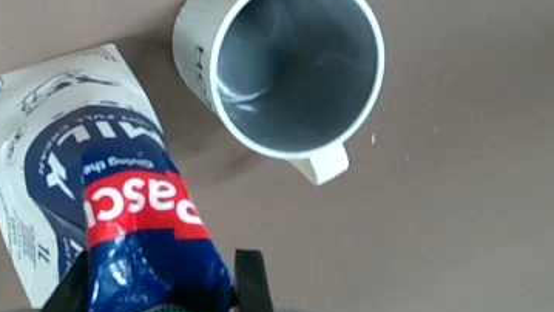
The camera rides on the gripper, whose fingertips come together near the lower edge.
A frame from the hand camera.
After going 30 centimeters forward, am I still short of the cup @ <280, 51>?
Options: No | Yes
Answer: No
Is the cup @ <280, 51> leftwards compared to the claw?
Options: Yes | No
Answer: No
